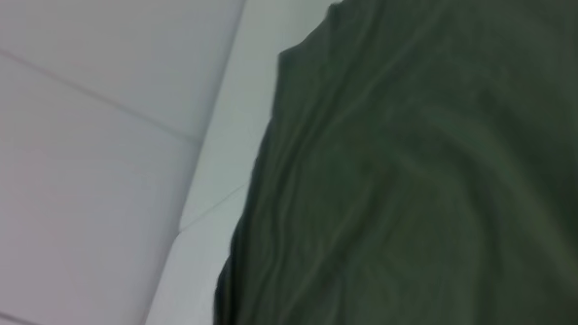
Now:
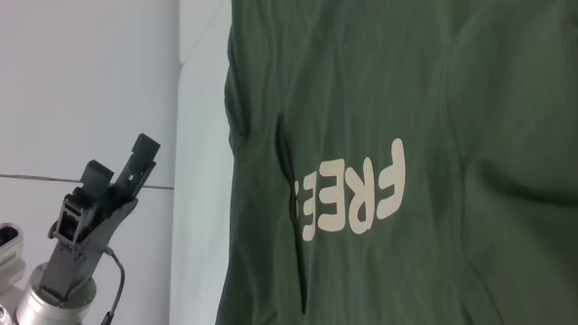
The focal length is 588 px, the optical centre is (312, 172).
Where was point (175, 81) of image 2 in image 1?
[169, 244]
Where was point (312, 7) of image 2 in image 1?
[328, 235]
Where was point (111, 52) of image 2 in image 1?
[114, 203]
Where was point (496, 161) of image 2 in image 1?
out of view
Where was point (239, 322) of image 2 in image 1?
out of view
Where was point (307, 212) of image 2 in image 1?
out of view
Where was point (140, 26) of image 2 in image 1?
[150, 185]
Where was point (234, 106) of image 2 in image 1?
[223, 303]
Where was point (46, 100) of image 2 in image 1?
[34, 239]
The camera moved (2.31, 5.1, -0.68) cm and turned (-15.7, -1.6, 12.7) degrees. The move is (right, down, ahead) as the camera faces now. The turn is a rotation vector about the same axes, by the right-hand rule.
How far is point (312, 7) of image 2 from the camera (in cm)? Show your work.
In image 1: (328, 235)
Lens distortion: small
With the camera's turn undone = (328, 235) rotated by (15.7, 1.6, -12.7) degrees = (340, 67)
Parallax in y = 67 - 7 = 60 px
Pixels from centre = 67 - 172 = -105 px
Depth = (focal length * move down - pixels from centre * move ahead) / parallax = (588 * 5.1 - (-105) * (-0.68)) / 60 = (2998.8 - 71.4) / 60 = 2927.4 / 60 = 48.8 cm
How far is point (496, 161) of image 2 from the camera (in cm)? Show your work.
In image 1: out of view, so can't triangulate
Depth ≈ 27.7 cm
